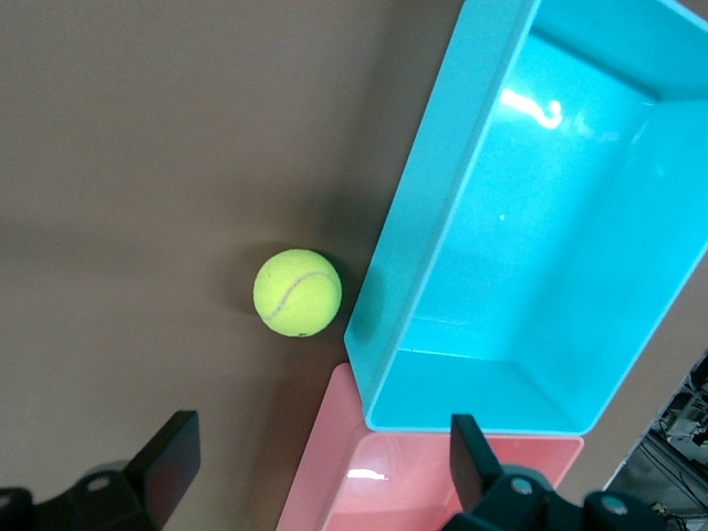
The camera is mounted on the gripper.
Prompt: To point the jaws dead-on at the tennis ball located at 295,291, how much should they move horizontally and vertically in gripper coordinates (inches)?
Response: It's 1.2 in to the left and 1.1 in up.

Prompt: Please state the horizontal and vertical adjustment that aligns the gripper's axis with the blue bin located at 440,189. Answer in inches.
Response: Aligning the claw with the blue bin located at 440,189 in the gripper's own frame takes 2.6 in to the right and 3.8 in up.

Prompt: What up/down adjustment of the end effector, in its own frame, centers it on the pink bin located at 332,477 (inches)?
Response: The TCP, moving up or down in the gripper's frame to center on the pink bin located at 332,477, needs to go 5.3 in down.

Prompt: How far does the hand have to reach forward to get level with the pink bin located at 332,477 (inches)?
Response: About 6.9 in.

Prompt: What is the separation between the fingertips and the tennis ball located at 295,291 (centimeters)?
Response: That's about 14.5 cm.

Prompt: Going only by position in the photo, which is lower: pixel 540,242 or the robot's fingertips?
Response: In the photo, the robot's fingertips appear lower than pixel 540,242.

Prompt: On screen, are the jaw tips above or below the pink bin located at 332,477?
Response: The jaw tips appear above the pink bin located at 332,477 in the image.

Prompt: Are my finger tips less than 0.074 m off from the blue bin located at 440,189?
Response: No.

